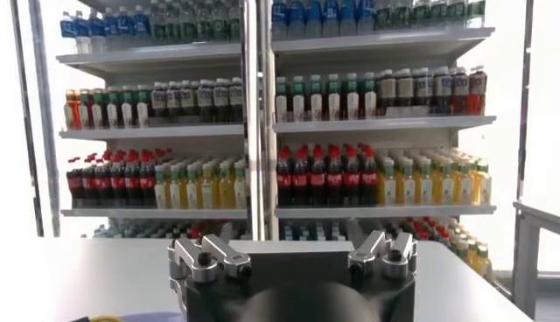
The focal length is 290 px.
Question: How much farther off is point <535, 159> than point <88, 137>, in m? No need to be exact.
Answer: 0.3

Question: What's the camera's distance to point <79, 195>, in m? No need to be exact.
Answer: 1.3

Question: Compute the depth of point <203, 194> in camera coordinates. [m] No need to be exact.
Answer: 1.3

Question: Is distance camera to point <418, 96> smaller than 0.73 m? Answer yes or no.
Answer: No.

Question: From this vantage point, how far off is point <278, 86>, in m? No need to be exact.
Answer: 1.2

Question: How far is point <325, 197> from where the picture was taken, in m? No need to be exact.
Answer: 1.2

